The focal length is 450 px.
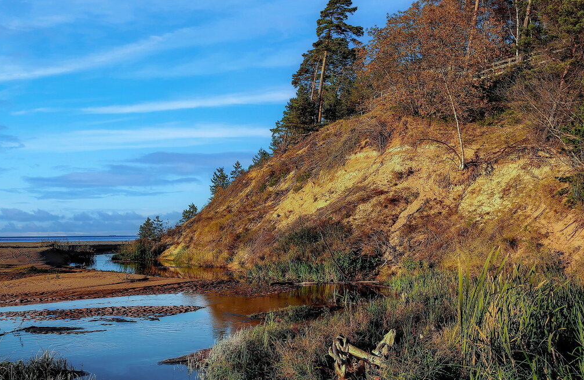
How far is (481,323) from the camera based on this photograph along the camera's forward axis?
7.16 metres

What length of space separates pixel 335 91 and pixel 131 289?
38.9 metres

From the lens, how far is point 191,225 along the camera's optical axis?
152 feet

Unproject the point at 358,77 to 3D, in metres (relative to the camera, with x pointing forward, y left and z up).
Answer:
(44.66, -6.48, 10.96)

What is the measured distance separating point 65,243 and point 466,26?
54.8 m

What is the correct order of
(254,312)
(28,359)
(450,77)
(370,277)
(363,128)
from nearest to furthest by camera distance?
(28,359)
(254,312)
(370,277)
(450,77)
(363,128)

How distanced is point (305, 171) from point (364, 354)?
28568 mm

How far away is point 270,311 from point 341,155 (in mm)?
19855

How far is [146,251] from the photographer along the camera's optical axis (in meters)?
46.4

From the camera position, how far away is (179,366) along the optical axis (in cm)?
1012

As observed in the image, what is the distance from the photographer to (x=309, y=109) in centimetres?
4448

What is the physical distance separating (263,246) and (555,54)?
18.9 meters

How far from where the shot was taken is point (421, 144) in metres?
28.7

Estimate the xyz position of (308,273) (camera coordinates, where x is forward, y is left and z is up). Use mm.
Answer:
(23570, -827, -4334)

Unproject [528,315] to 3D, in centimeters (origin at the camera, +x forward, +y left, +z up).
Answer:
(704, -357, -190)

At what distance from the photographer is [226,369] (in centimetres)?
900

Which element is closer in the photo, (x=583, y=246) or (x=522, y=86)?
(x=583, y=246)

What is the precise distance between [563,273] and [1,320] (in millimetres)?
18154

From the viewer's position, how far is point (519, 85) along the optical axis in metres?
24.3

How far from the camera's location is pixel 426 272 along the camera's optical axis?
17.4m

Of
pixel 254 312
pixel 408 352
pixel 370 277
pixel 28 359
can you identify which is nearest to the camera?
pixel 408 352

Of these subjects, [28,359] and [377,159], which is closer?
[28,359]

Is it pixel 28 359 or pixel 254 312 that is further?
pixel 254 312
